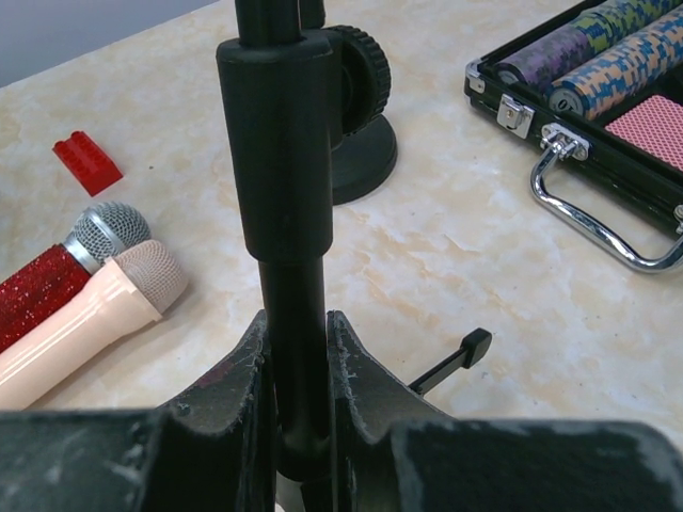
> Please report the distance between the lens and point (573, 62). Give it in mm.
Approximately 352mm.
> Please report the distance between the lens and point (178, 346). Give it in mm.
Approximately 287mm.
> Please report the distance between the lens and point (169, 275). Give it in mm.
Approximately 284mm.
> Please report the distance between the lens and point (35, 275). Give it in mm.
Approximately 280mm.
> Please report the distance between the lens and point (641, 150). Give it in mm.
Approximately 286mm.
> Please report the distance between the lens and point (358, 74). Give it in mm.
Approximately 94mm.
